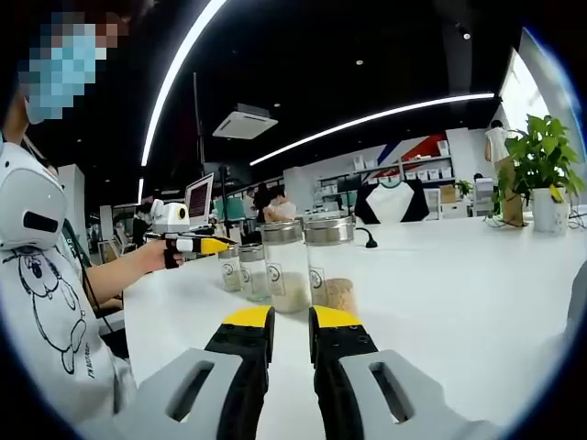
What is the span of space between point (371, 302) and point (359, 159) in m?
5.64

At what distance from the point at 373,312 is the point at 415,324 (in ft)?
0.20

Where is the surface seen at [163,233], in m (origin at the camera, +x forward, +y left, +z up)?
(0.331, 0.260, -0.028)

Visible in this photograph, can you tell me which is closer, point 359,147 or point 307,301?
point 307,301

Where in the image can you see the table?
(459, 302)

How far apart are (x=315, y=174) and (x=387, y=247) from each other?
18.891ft

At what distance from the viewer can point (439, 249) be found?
1.242ft

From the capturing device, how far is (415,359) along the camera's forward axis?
108 mm

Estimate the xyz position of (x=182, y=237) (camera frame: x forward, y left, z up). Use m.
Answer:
(0.330, 0.209, -0.035)

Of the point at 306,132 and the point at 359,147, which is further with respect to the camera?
the point at 359,147

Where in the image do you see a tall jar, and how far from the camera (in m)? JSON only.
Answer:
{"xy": [331, 266], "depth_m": 0.194}

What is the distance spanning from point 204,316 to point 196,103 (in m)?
0.85

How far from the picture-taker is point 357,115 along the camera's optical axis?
363.6 cm

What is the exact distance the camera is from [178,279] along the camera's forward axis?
0.43m

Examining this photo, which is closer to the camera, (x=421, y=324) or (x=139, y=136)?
(x=421, y=324)

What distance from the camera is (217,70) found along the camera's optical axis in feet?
6.04

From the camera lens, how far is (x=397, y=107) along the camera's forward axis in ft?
9.08

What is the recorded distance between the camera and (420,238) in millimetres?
537

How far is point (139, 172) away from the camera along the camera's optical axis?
12.874 ft
